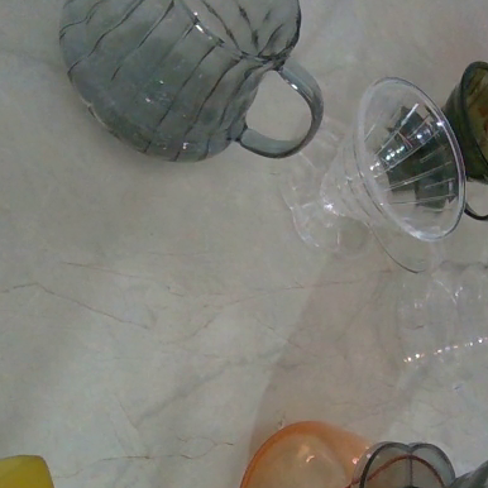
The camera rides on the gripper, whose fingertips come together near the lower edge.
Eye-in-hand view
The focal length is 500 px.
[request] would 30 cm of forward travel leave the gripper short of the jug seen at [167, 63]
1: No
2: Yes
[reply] 1
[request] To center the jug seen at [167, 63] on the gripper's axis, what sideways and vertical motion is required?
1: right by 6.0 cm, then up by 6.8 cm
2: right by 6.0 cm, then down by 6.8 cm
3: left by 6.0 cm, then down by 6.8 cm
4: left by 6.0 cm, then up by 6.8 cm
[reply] 4
